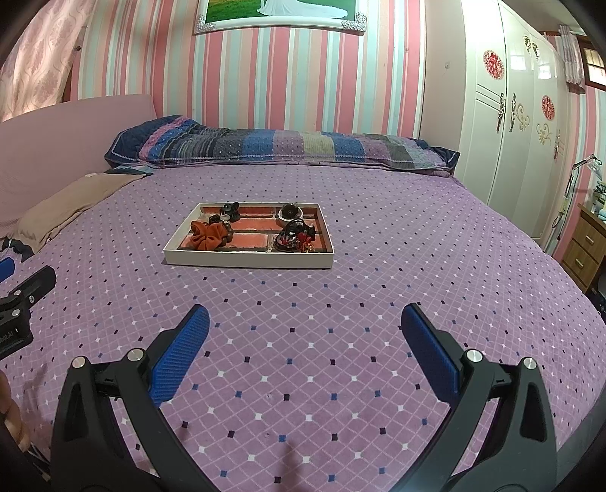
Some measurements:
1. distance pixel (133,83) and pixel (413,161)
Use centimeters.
Around 221.8 cm.
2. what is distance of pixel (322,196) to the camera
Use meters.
0.761 m or so.
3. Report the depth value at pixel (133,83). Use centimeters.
121.4 cm from the camera.
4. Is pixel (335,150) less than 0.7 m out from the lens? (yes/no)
no
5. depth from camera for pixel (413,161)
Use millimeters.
Its depth is about 1234 mm.
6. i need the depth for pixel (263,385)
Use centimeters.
Roughly 23.1 cm from the viewpoint.
